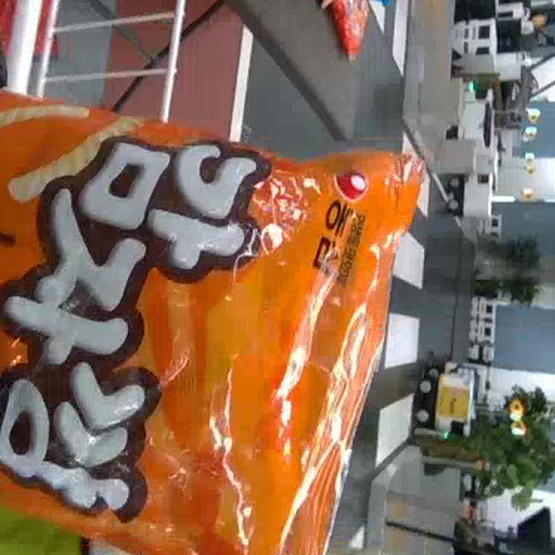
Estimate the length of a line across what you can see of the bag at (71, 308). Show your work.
True span ≈ 13.2 cm
Opposite edges: (21, 515), (118, 116)
Apparent span = √((118 − 21)² + (515 − 116)²) = 411 px
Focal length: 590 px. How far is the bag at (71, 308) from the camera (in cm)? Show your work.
Distance = focal length × true span / apparent span = 590 × 13.2 / 411 = 18.9 cm
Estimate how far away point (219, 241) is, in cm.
17.9
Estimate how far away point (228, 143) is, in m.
0.197
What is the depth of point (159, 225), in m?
0.182
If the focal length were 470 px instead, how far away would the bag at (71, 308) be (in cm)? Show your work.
Distance = focal length × true span / apparent span = 470 × 13.2 / 411 = 15.1 cm
